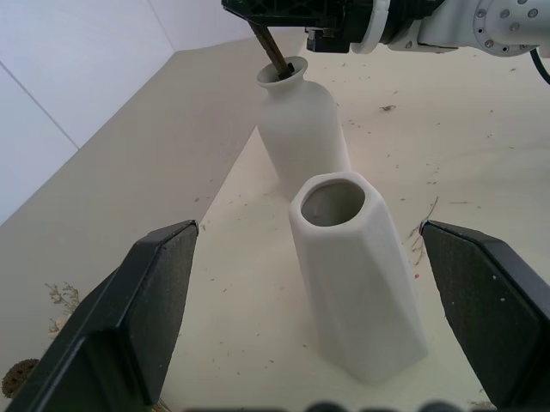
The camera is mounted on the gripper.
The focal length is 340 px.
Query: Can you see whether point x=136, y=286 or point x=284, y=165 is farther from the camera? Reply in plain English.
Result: Looks like point x=284, y=165.
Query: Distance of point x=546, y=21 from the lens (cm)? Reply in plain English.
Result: It's about 21.4 centimeters away.
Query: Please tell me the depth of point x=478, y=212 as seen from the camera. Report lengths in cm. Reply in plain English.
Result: Depth: 29.1 centimeters.
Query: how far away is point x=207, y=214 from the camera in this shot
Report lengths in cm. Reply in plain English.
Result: Looks like 40.9 centimeters.
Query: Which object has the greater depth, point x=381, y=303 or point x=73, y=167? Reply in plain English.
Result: Point x=73, y=167, by depth.
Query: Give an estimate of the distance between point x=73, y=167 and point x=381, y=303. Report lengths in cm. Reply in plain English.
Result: Around 63.8 centimeters, point to point.
